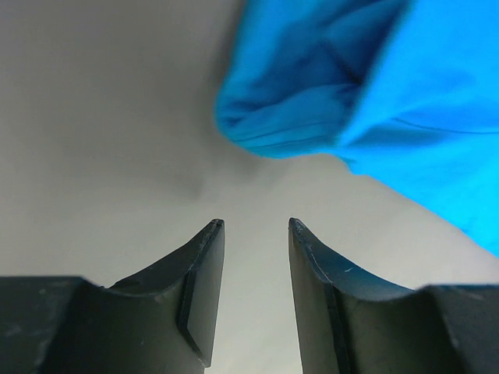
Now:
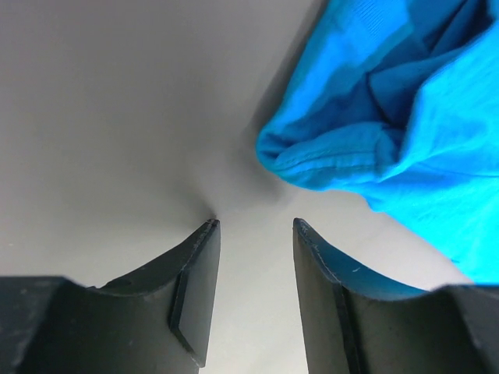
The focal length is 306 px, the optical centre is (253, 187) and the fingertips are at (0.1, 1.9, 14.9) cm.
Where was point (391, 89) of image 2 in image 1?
[349, 38]
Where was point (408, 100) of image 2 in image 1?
[368, 48]
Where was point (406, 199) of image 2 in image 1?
[389, 159]
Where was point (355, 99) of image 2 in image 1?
[314, 52]
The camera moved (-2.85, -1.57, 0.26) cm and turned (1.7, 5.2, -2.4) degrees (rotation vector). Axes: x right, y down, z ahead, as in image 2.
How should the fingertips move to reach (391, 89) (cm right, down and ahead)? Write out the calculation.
In image 1: (349, 38)
Lens distortion: small
Corrected for the turn = (349, 38) rotated by (-1.7, -5.2, 2.4) degrees = (324, 56)
Parallax in x = 324 − 391 = -67 px
Pixels from centre = 324 − 253 = 71 px
Depth = (focal length × move right − pixels from centre × move ahead) ÷ parallax = (306 × (-2.85) − 71 × 0.26) ÷ (-67) = (-872.1 − 18.46) ÷ (-67) = -890.56 ÷ (-67) = 13.3 cm
Right of the camera = (x − centre x) × depth ÷ focal length = (391 − 253) × 13.3 ÷ 306 = 6.0 cm
Down from the camera = (y − centre y) × depth ÷ focal length = (89 − 187) × 13.3 ÷ 306 = -4.3 cm
From the fingertips = (right, down, depth) − fingertips = (6.0, -4.3, 13.3) − (0.1, 1.9, 14.9) = (5.9, -6.2, -1.6) cm
If I closed now, would that point be between the fingertips? no
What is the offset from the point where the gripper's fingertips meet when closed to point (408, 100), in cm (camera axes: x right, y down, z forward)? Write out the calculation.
In image 1: (368, 48)
Lens distortion: small
Corrected for the turn = (368, 48) rotated by (-1.7, -5.2, 2.4) degrees = (341, 67)
Parallax in x = 341 − 408 = -67 px
Pixels from centre = 341 − 253 = 88 px
Depth = (focal length × move right − pixels from centre × move ahead) ÷ parallax = (306 × (-2.85) − 88 × 0.26) ÷ (-67) = (-872.1 − 22.88) ÷ (-67) = -894.98 ÷ (-67) = 13.4 cm
Right of the camera = (x − centre x) × depth ÷ focal length = (408 − 253) × 13.4 ÷ 306 = 6.8 cm
Down from the camera = (y − centre y) × depth ÷ focal length = (100 − 187) × 13.4 ÷ 306 = -3.8 cm
From the fingertips = (right, down, depth) − fingertips = (6.8, -3.8, 13.4) − (0.1, 1.9, 14.9) = (6.7, -5.7, -1.5) cm
If I closed now, would that point be between the fingertips? no
